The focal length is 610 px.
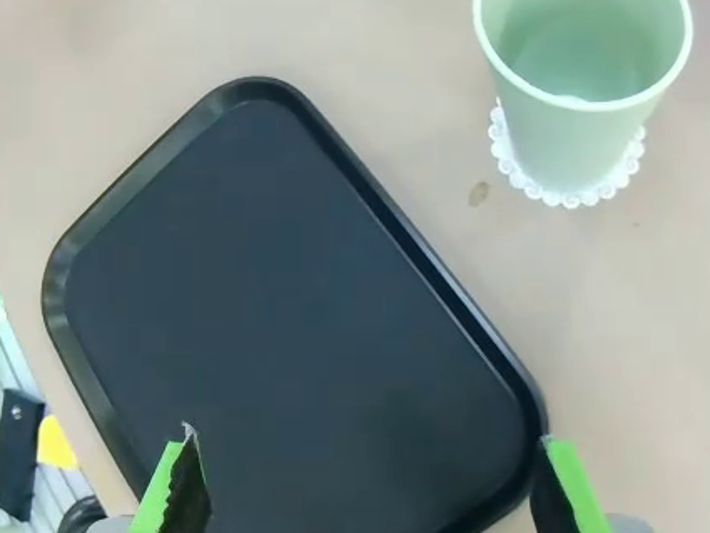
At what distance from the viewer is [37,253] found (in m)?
0.459

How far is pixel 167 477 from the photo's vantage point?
0.117 meters

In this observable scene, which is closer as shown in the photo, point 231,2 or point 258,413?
point 258,413

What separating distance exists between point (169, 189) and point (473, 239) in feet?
0.711

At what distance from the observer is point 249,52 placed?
0.428m

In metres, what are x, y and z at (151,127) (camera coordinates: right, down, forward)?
(-0.157, -0.107, 0.443)

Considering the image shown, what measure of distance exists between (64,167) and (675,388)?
48.0cm

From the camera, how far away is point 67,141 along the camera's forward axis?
468 mm

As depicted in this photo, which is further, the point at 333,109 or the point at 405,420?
the point at 333,109

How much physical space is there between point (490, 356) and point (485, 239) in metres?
0.071

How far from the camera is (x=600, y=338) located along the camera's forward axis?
13.16 inches

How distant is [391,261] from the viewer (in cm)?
37.1

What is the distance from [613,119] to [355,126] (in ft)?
0.690

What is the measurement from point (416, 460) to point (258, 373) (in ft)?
0.381

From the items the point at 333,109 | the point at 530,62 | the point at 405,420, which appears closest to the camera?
the point at 530,62

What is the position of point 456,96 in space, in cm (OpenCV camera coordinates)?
(6.6, -11.0, 37.9)

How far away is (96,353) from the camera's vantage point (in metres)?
0.424

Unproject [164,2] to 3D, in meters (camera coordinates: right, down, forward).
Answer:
(-0.160, -0.223, 0.462)

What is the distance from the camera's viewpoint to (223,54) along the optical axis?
1.424 ft

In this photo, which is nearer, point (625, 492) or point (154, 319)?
point (625, 492)

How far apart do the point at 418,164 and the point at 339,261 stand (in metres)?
0.079

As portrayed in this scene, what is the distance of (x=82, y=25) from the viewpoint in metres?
0.487

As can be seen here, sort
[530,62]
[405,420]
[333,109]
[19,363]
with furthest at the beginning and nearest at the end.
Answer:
[19,363]
[333,109]
[405,420]
[530,62]
